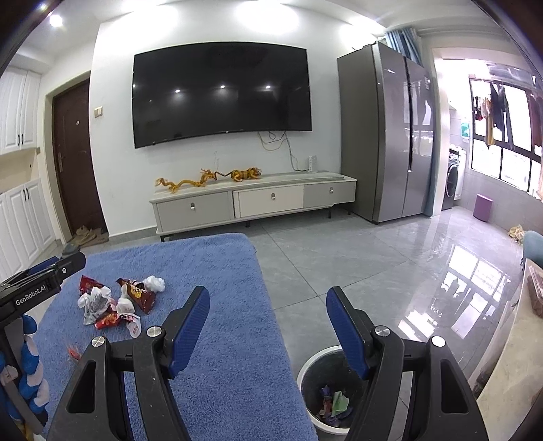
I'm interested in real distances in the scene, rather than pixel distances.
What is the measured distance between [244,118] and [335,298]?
179.1cm

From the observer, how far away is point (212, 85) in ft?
4.38

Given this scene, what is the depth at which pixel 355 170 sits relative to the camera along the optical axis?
1.89 metres

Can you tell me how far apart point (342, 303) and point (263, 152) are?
187.3cm

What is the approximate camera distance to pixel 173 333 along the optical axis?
0.07m

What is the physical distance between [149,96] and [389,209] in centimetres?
234.6

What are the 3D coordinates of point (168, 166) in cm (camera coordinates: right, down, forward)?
(-84.4, -59.6, 155.3)

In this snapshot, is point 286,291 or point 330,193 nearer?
point 286,291

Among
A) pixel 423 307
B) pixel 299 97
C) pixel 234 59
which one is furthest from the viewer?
pixel 299 97

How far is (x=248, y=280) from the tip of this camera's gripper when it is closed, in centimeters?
30.7

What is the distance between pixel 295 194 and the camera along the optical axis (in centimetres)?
175.0

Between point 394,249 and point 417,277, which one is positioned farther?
point 394,249

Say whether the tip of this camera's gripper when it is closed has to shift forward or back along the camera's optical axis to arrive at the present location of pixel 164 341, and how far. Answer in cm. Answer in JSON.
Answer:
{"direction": "back", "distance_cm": 6.0}

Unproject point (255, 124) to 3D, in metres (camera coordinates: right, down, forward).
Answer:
(-0.110, -0.955, 1.601)

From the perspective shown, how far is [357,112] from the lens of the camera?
1.61 metres

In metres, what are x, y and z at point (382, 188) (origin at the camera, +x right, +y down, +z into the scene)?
(1.012, -0.428, 1.612)

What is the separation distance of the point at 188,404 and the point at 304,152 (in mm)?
2068

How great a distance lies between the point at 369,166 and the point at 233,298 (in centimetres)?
181.6

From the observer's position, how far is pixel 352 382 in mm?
477

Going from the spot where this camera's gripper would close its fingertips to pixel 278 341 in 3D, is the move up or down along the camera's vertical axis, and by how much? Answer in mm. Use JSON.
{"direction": "down", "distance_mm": 124}

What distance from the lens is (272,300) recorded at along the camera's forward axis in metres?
1.02

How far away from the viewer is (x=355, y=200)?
1.98 meters

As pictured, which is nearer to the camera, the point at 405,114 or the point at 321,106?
the point at 405,114

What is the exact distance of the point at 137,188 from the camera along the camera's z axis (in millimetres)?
1532

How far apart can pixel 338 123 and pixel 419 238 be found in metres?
1.41

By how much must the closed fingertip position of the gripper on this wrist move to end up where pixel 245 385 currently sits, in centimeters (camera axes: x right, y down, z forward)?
(-3.0, 15.7, 9.1)

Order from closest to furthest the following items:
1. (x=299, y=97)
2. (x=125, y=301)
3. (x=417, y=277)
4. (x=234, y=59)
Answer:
(x=125, y=301)
(x=417, y=277)
(x=234, y=59)
(x=299, y=97)
